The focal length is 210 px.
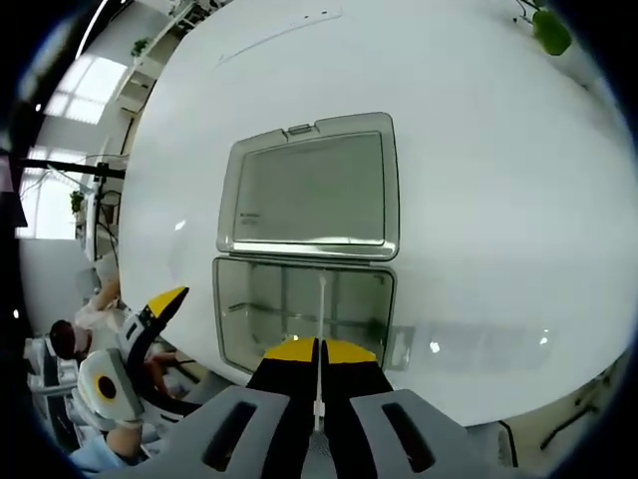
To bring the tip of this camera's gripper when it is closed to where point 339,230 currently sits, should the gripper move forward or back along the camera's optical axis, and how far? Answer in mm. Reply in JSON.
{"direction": "forward", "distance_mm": 31}

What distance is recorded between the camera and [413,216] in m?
0.161

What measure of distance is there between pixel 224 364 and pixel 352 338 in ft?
0.656

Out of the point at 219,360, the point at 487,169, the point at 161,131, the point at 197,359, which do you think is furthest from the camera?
the point at 161,131

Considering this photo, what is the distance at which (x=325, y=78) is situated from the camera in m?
0.188

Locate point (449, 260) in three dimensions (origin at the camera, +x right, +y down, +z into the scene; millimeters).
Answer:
(105, 13, 149)

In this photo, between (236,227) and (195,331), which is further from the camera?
(195,331)

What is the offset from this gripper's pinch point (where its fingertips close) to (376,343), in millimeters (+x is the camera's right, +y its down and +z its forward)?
(46, 27, 44)

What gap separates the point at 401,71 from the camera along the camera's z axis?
0.512 ft

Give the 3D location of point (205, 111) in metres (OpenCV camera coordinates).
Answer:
(-0.195, -0.228, 0.269)

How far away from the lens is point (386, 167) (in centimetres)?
14.3

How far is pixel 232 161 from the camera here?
7.64 inches

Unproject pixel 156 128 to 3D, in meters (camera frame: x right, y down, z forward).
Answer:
(-0.429, -0.304, 0.362)

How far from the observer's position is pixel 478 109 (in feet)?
0.423

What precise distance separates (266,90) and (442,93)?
0.701 feet

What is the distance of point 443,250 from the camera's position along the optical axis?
0.496 ft

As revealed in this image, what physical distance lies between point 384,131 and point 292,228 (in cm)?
10.7

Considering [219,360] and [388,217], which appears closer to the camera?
[388,217]

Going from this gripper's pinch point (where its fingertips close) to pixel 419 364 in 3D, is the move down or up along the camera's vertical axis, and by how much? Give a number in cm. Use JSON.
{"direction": "down", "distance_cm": 4.8}

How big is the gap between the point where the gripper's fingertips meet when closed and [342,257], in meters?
0.057

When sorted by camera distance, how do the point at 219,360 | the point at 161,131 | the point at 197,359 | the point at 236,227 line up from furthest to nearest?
1. the point at 161,131
2. the point at 197,359
3. the point at 219,360
4. the point at 236,227

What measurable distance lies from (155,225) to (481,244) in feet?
1.621

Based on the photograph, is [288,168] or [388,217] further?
[288,168]

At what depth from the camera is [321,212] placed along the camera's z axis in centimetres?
16.3

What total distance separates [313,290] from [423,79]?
0.245 meters

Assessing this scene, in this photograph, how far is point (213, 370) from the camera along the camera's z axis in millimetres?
258

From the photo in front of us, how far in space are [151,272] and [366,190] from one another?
43.3 centimetres
